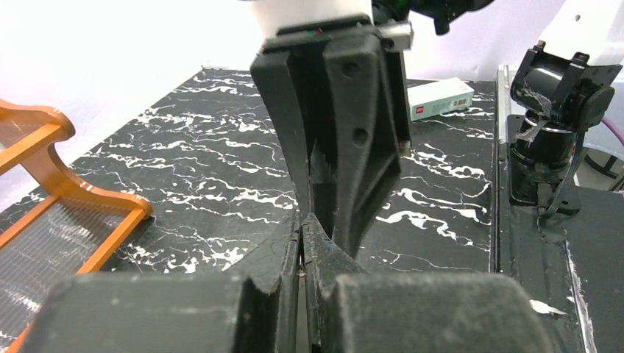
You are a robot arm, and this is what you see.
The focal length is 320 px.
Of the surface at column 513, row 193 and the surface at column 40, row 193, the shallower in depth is the surface at column 513, row 193.
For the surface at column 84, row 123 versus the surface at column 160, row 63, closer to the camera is the surface at column 84, row 123.
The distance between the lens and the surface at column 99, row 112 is 64.7cm.
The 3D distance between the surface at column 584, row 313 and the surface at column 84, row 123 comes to 80.1cm.
